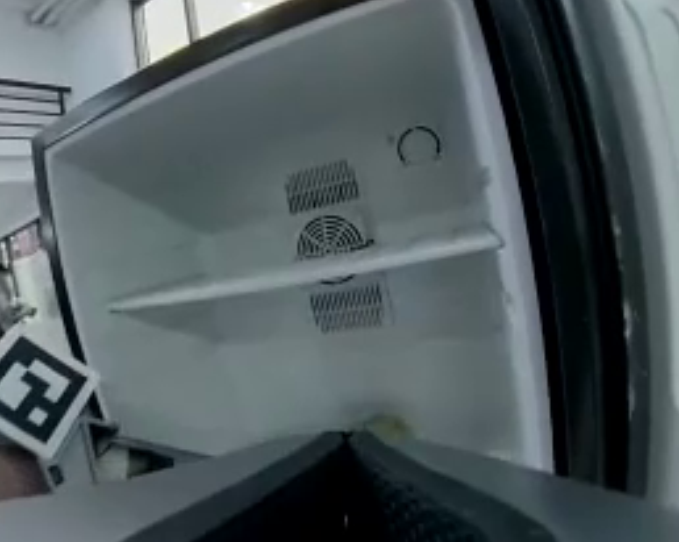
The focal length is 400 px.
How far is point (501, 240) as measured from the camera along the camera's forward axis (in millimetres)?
229

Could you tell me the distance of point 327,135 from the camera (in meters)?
0.426

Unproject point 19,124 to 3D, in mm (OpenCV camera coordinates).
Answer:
(-3786, -1658, 3788)

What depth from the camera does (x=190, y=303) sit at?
471 mm

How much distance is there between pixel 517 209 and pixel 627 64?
91mm

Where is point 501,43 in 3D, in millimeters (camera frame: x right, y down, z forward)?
(77, -108, 164)

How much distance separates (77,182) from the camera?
0.339 meters

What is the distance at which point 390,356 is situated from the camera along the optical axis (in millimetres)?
463

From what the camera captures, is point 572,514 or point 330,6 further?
point 330,6

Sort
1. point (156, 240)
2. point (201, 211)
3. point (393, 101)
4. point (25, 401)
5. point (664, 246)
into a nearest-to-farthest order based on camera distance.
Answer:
point (664, 246), point (25, 401), point (393, 101), point (156, 240), point (201, 211)

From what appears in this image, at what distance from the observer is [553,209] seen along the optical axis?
0.166 metres

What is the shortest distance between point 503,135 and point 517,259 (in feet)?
0.223

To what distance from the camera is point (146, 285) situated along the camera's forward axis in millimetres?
409

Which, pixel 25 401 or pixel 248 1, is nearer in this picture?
pixel 25 401

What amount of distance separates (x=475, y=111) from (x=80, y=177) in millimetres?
355

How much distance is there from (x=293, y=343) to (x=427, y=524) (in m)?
0.439

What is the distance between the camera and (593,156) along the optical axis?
0.147 m

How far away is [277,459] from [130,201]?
396 mm

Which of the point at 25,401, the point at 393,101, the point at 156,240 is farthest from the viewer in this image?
the point at 156,240

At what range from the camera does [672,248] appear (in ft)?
0.502

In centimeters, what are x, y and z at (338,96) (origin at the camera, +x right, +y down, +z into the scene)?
(-0.2, -15.4, 33.1)

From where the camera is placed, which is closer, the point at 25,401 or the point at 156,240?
the point at 25,401

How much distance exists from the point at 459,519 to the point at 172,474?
0.188ft
